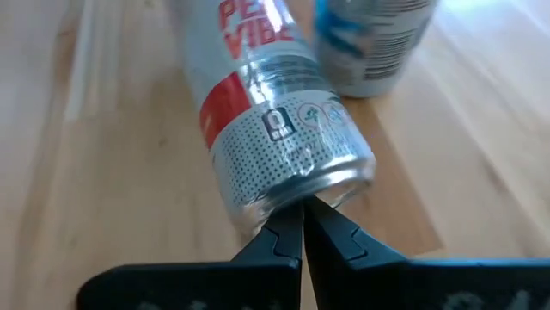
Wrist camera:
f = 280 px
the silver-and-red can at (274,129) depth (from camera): 9.5cm
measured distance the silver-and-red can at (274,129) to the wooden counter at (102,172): 10.8cm
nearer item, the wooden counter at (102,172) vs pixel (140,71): the wooden counter at (102,172)
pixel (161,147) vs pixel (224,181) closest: pixel (224,181)
